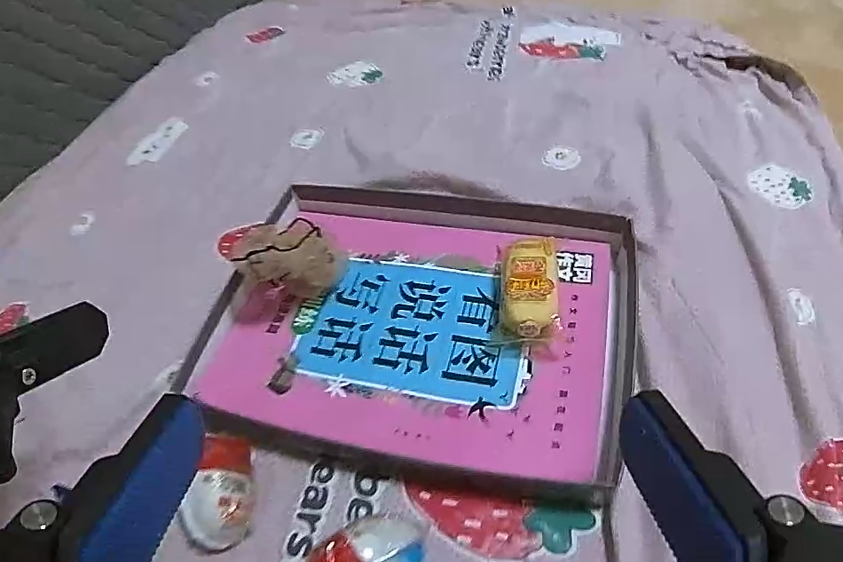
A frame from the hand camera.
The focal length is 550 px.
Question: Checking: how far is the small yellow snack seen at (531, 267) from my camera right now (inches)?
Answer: About 15.4 in.

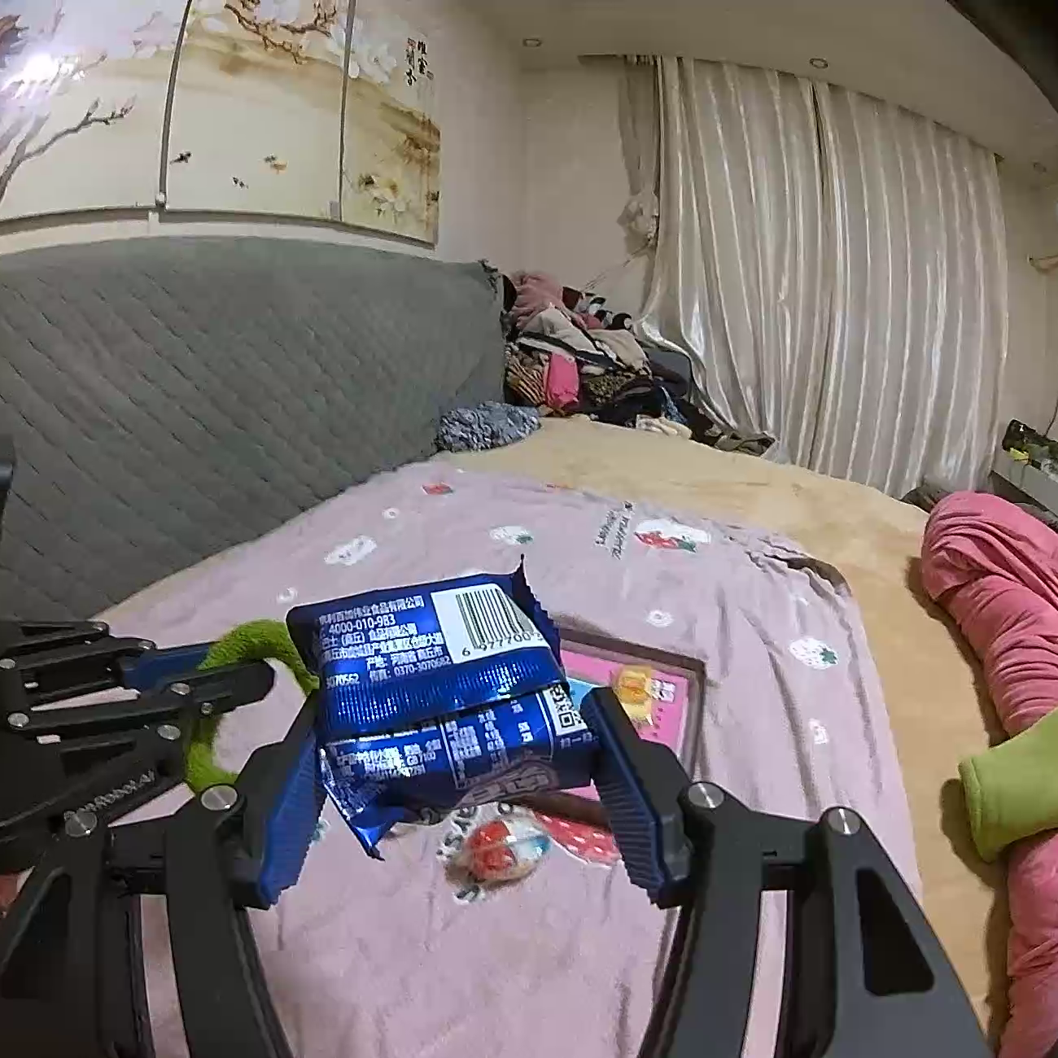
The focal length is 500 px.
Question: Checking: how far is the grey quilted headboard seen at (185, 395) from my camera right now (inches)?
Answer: About 28.7 in.

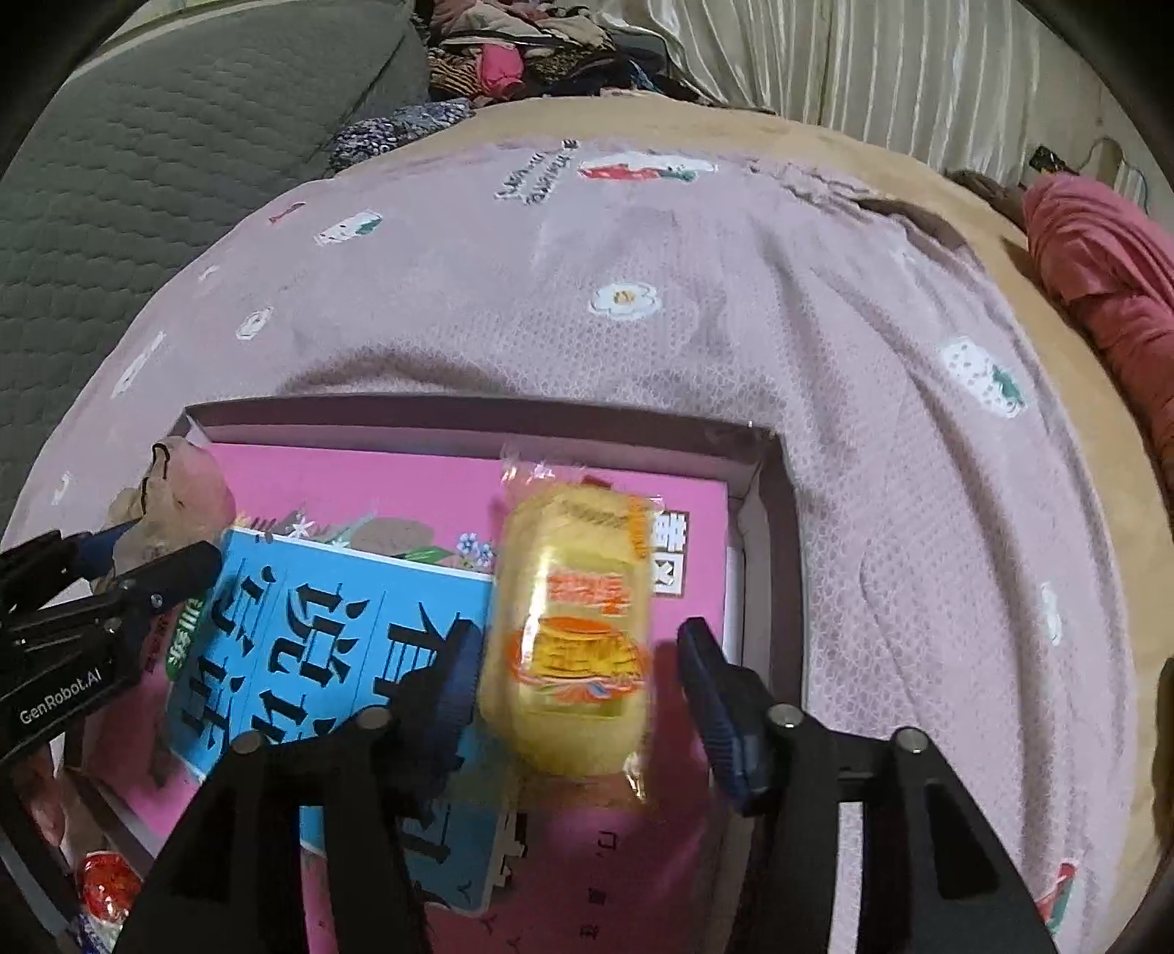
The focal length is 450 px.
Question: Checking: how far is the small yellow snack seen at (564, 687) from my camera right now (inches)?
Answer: About 3.9 in.

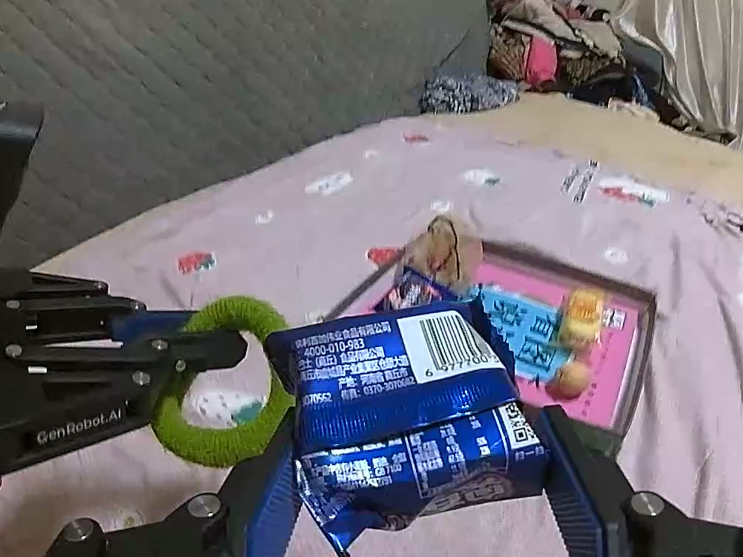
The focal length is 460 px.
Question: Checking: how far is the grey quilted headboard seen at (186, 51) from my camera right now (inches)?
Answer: About 26.6 in.

